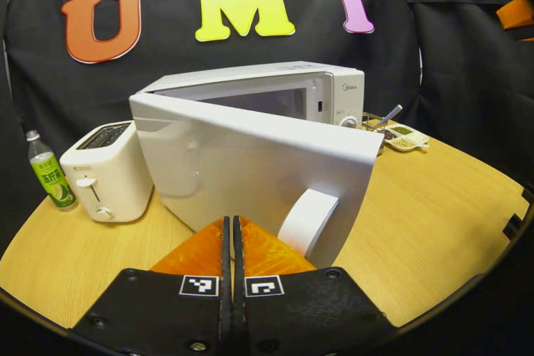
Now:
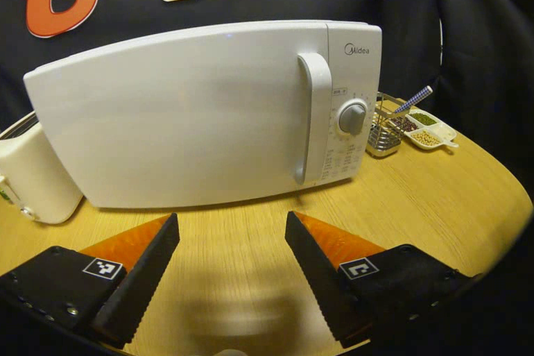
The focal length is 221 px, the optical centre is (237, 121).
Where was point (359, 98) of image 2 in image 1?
[352, 117]
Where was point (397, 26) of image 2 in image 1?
[381, 56]
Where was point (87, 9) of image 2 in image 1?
[130, 41]
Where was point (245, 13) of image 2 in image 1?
[262, 54]
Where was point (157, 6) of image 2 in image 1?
[192, 44]
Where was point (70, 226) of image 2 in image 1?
[142, 223]
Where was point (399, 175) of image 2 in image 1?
[384, 168]
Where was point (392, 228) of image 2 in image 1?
[384, 199]
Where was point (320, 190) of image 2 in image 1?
hidden
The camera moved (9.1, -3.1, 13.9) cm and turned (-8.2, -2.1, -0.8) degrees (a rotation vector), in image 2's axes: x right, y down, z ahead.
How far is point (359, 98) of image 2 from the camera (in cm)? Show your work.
In image 1: (352, 117)
Lens distortion: too large to triangulate
Depth ~ 22.0 cm
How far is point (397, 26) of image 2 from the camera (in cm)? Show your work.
In image 1: (381, 56)
Lens distortion: too large to triangulate
Depth ~ 53.1 cm
